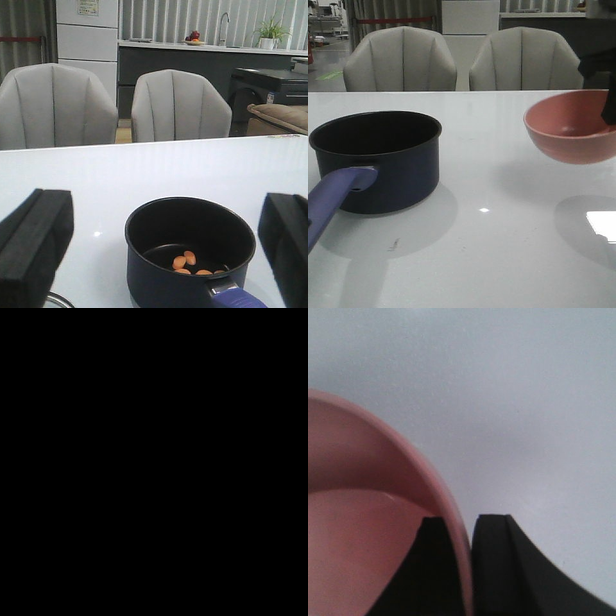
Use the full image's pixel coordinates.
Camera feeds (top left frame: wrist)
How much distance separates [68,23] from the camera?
9.332 ft

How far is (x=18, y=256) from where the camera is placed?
0.263ft

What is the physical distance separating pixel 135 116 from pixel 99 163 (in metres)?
0.501

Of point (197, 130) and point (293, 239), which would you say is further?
point (197, 130)

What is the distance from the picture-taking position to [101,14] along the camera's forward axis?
2.881m

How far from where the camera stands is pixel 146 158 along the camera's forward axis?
88.8 cm

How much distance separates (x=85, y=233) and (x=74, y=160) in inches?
12.45

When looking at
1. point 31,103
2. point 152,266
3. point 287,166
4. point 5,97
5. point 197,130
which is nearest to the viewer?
point 152,266

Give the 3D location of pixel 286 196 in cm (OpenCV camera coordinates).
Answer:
(4.6, 1.5, 10.9)

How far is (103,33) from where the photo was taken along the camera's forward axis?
294.4cm

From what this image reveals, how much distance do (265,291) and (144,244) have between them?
0.188 metres

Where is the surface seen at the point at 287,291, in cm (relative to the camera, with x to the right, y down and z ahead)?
(3.9, 4.0, 9.3)

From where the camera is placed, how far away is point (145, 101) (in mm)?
1353

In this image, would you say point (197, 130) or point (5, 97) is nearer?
point (5, 97)

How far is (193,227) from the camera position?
1.719 ft

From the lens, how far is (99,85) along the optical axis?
1.330m

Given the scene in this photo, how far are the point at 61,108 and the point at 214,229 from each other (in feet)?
3.227
